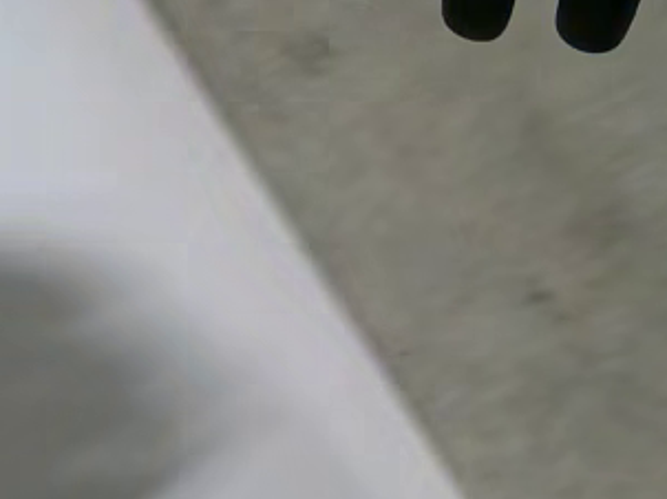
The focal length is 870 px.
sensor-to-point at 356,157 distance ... 549 millimetres
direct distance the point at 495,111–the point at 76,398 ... 363 millimetres
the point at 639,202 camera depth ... 516 millimetres
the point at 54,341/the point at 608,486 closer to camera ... the point at 54,341
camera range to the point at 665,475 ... 524 millimetres
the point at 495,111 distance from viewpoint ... 529 millimetres
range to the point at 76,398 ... 230 millimetres
